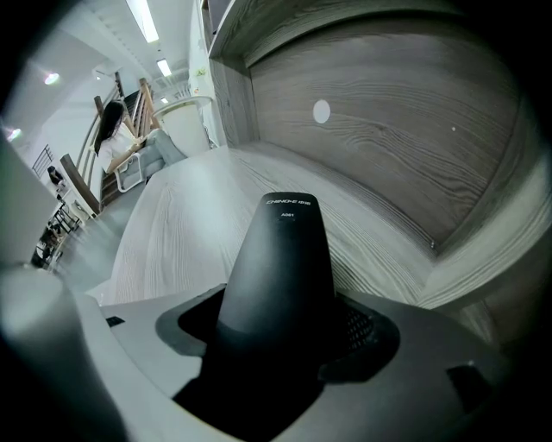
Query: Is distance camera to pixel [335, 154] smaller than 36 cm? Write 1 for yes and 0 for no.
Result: 1
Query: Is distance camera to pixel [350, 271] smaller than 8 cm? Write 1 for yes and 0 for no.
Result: 0
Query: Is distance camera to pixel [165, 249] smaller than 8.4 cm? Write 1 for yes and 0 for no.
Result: 0
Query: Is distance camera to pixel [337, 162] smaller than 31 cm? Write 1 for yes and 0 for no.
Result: 1
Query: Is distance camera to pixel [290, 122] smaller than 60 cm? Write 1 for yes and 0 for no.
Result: 1
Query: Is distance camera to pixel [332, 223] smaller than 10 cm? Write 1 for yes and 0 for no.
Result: 0
